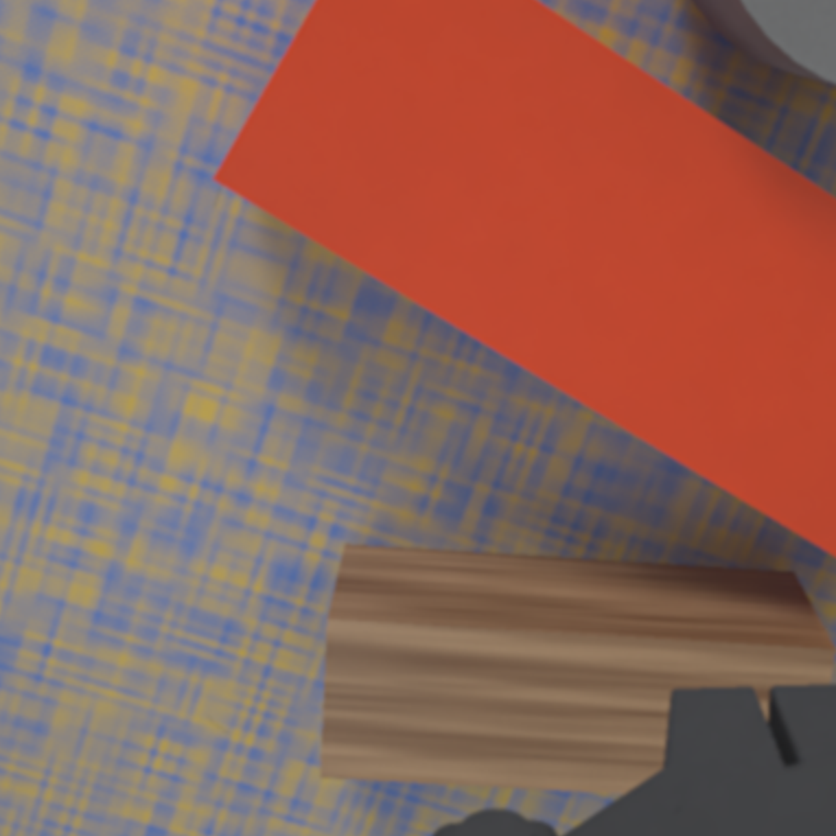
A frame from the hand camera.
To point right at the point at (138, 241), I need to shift 0.07 m left and 0.01 m up.
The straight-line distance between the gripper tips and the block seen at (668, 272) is 0.09 m.
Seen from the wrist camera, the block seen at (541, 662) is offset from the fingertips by 0.01 m left.
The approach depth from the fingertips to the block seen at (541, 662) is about 0.09 m.
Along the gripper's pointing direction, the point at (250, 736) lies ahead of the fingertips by 0.12 m.
